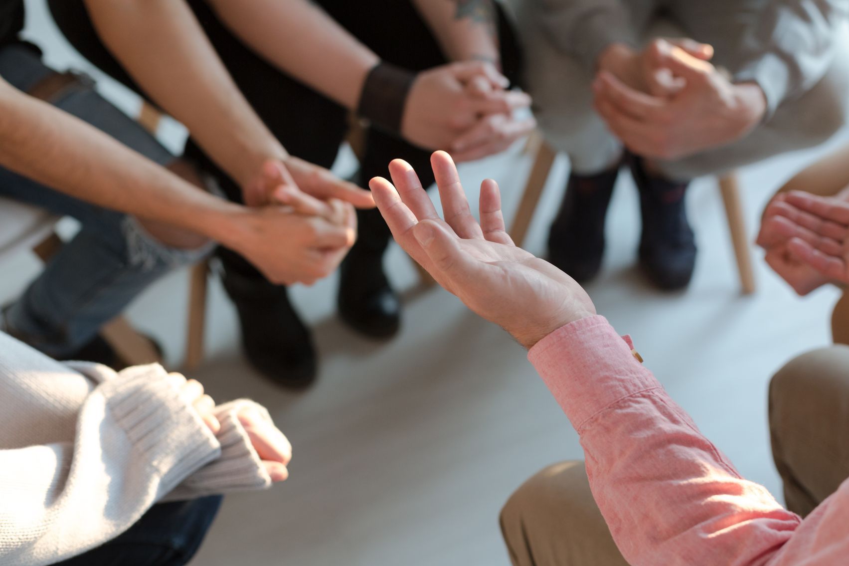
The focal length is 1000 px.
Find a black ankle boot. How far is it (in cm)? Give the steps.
Position in the image: (270, 326)
Endpoints: (221, 252), (304, 387)
Apparent size = √((304 - 221)² + (387 - 252)²) = 158 px
Actual size ≈ 22.3 cm
Depth = focal length · actual size / apparent size = 1000 · 22.3 / 158 = 141.1 cm
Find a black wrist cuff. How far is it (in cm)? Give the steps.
Position in the image: (386, 95)
Endpoints: (380, 127), (392, 64)
Apparent size = √((392 - 380)² + (127 - 64)²) = 64 px
Actual size ≈ 7.7 cm
Depth = focal length · actual size / apparent size = 1000 · 7.7 / 64 = 120.3 cm
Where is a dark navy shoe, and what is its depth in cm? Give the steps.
Position in the image: (663, 230)
Endpoints: (640, 158), (675, 289)
Apparent size = √((675 - 640)² + (289 - 158)²) = 136 px
Actual size ≈ 20.8 cm
Depth = focal length · actual size / apparent size = 1000 · 20.8 / 136 = 152.9 cm
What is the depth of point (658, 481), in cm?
73.0
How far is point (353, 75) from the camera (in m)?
1.19
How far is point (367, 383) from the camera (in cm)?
143.9
